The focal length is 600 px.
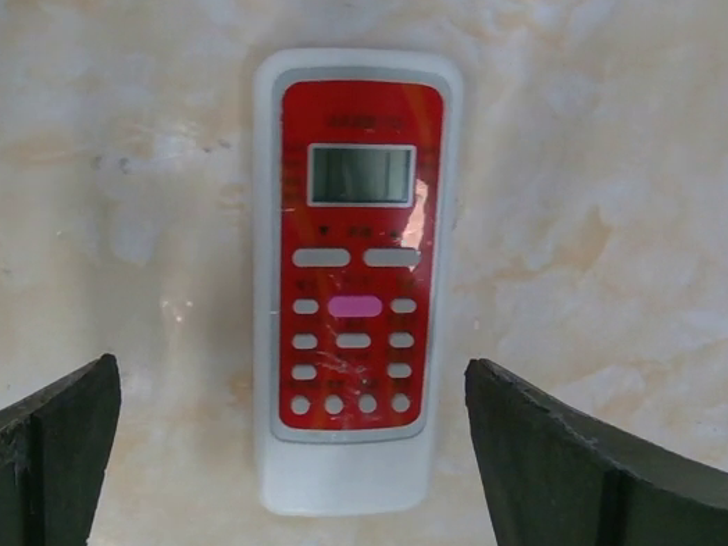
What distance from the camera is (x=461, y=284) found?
187 millimetres

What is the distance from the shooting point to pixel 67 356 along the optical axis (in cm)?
16.9

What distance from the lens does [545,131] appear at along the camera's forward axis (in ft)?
0.594

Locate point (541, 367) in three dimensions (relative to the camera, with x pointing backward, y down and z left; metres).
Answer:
(-0.200, 0.031, -0.057)

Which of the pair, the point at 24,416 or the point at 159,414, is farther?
the point at 159,414

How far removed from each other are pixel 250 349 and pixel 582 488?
0.367 feet

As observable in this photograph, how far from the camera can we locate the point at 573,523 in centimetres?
9.4

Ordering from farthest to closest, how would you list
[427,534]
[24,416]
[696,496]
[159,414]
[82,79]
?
[427,534], [159,414], [82,79], [24,416], [696,496]

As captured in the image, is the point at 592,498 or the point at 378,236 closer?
the point at 592,498

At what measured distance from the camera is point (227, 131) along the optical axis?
0.536 feet

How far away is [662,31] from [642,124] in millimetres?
26

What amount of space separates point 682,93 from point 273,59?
121mm

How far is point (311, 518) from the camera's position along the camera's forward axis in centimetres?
19.7

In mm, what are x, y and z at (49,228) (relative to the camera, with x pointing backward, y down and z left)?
(-160, -12, 88)

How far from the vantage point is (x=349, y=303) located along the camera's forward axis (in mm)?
163

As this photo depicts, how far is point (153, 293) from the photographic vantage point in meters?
0.170

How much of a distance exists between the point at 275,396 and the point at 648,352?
0.124 m

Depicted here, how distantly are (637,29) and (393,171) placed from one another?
84mm

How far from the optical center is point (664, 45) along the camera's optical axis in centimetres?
18.2

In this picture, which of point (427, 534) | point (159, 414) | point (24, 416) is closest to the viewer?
point (24, 416)

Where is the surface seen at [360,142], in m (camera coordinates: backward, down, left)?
(-0.154, -0.033, 0.001)

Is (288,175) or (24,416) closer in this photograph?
(24,416)

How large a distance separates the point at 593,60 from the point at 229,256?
118 millimetres
